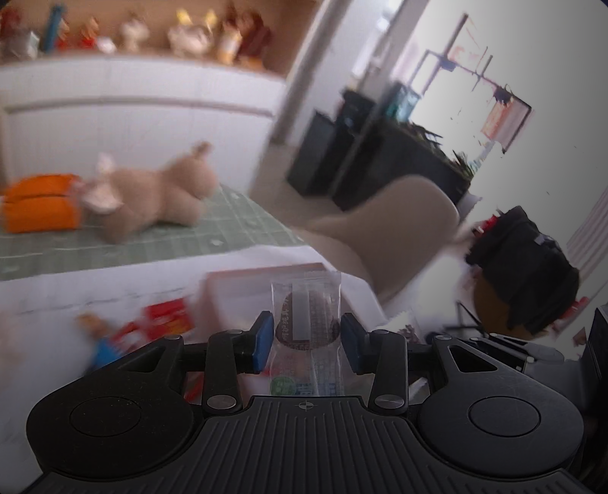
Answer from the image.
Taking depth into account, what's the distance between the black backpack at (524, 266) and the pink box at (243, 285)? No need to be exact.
149 cm
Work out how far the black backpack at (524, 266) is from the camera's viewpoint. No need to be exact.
118 cm
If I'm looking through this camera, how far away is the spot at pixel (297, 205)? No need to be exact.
231 cm
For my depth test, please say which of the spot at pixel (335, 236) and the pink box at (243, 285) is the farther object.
the spot at pixel (335, 236)
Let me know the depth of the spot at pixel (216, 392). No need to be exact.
6 cm
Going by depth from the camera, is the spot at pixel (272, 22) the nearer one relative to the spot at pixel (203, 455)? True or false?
false
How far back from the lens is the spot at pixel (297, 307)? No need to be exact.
15 cm
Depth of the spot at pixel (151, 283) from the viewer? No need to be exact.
38 cm
